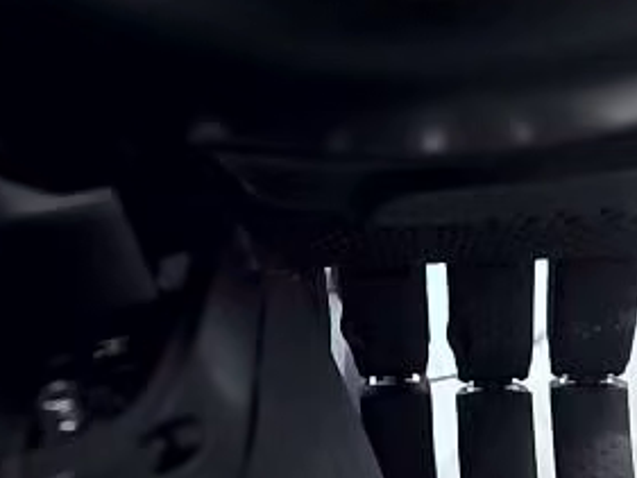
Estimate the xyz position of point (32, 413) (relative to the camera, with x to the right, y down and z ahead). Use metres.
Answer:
(-0.022, 0.014, 0.056)

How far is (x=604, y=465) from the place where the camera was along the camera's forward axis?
0.13 meters

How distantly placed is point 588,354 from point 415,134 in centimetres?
9.3

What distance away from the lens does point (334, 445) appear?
2.95 inches

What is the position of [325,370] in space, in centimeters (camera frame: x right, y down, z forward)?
(0.1, 1.5, 7.5)

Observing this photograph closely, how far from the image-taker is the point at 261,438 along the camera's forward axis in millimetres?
63

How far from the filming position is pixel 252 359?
2.49 inches

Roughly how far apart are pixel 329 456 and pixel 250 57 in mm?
43

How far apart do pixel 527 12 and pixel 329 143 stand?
0.69 inches

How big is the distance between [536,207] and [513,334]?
0.222 feet

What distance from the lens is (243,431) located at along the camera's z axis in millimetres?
61

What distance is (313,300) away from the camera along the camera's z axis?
0.08 m

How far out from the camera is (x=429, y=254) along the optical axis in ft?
0.25

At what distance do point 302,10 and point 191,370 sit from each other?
2.8 cm

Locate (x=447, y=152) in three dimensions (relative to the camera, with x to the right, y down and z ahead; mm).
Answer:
(11, -7, 56)

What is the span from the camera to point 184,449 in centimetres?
5.6

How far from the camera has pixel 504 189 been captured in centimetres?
6.0
